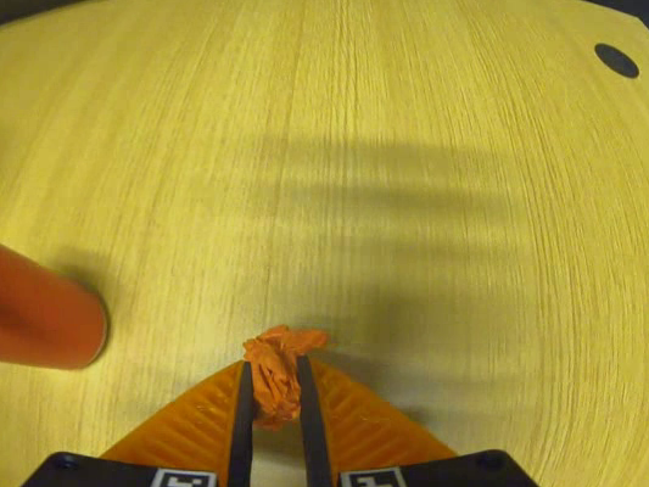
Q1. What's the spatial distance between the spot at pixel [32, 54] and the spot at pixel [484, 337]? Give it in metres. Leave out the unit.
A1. 0.543

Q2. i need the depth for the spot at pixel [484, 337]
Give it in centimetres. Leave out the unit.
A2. 19.0

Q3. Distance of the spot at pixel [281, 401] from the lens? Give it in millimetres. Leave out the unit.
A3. 134

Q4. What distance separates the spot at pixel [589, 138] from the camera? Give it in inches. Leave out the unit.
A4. 9.1

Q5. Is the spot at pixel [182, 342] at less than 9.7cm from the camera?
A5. nope

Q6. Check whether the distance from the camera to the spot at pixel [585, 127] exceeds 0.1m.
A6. yep

